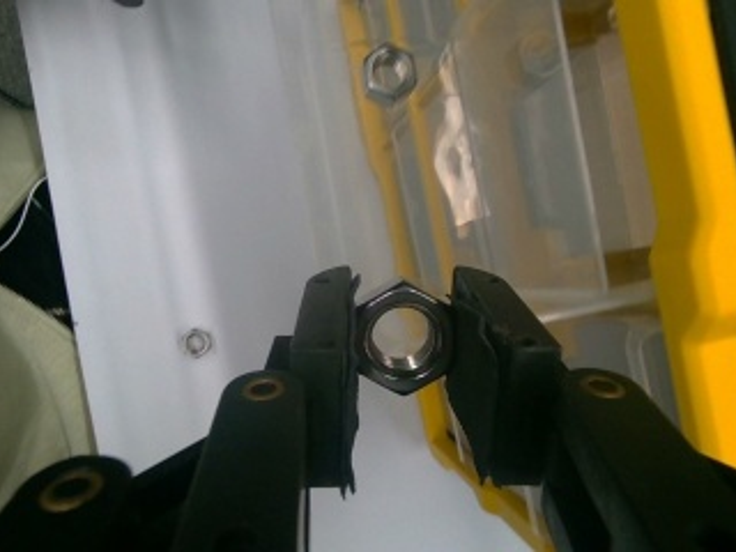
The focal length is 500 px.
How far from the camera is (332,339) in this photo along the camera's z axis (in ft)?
0.27

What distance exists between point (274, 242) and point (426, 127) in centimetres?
16.7

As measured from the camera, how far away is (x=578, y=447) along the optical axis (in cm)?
6.6

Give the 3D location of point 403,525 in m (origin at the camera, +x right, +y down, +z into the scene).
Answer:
(0.030, 0.212, 0.423)

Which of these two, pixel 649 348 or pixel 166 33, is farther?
pixel 166 33

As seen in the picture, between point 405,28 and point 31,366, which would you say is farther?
point 31,366

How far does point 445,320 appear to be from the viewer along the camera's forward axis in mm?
109

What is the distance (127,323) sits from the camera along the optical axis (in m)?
0.39

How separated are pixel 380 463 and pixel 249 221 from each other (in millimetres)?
230

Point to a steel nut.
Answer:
(401,336)

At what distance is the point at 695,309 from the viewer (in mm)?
127

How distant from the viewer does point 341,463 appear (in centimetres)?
8.1

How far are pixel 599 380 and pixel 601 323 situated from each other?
11.9cm

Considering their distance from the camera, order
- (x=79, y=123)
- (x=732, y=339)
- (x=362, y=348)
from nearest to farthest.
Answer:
1. (x=362, y=348)
2. (x=732, y=339)
3. (x=79, y=123)

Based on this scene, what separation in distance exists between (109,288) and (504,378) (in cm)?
38.1

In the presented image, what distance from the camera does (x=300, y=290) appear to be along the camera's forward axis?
414 mm

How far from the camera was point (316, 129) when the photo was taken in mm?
421

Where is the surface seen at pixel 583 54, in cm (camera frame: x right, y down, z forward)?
(9.9, -10.2, 23.1)
